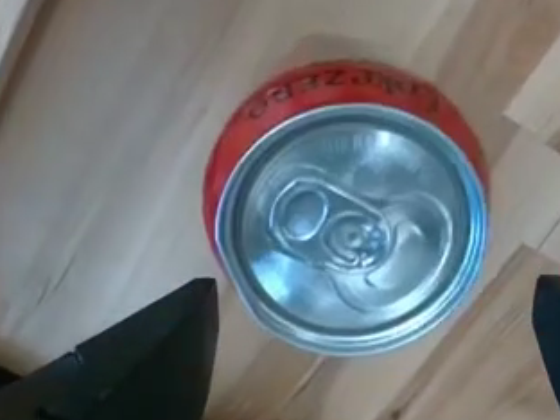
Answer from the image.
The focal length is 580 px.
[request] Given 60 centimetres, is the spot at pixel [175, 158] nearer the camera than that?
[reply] yep
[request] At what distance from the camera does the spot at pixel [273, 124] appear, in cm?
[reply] 11.4 centimetres
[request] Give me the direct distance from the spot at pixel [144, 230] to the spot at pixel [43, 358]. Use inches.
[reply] 3.3 inches
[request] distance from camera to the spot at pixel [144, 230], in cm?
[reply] 25.3 centimetres
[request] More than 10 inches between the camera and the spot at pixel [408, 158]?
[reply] nope
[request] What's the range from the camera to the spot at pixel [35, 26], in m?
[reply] 0.223 metres
